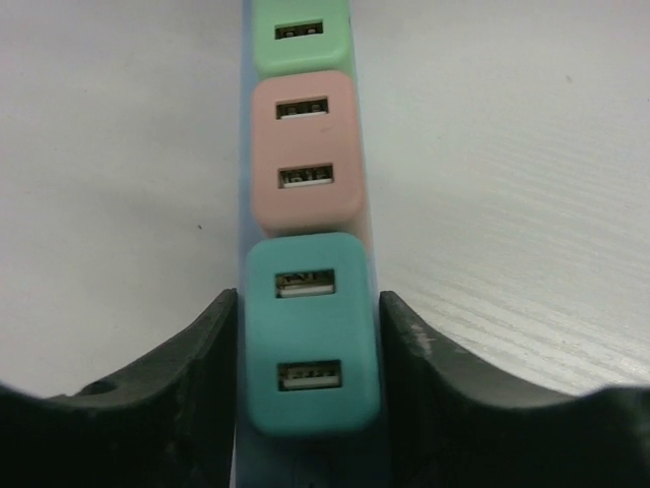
<question>So how far away from us is the spot at pixel (x=419, y=376) in this picture in metres? Digits only.</question>
<answer>0.081</answer>
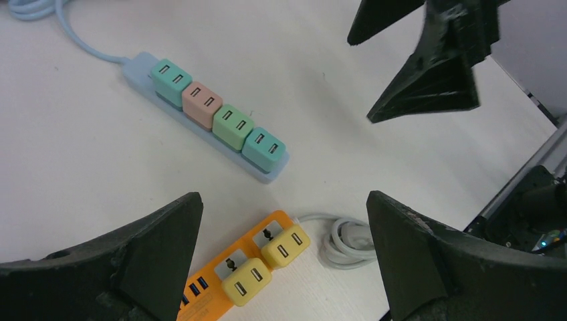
<question>So how far away from us is the spot at pixel (x=415, y=289) in this picture in metres? Digits only.</question>
<answer>0.095</answer>
